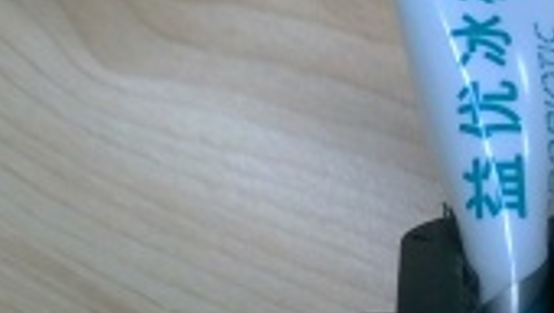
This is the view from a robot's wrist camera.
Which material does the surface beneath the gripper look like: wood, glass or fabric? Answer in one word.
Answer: Wood
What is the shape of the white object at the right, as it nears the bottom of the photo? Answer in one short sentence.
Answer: It tapers, getting narrower toward the bottom.
Length of the straight line joining the toothpaste tube at 519,86 and the surface at 219,89, in centimetres?
Answer: 11.0 cm
Who's closer to the camera, the toothpaste tube at 519,86 or the surface at 141,53?
Answer: The toothpaste tube at 519,86
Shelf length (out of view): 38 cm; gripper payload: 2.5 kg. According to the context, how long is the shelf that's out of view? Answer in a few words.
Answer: 38 cm long
Distance from camera to the surface at 262,262 minus distance to the surface at 532,76: what is it, in centimetres?
Answer: 8.2 cm
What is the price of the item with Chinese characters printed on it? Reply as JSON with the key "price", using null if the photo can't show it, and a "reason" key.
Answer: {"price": null, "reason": "The photo doesn't show what the item costs."}
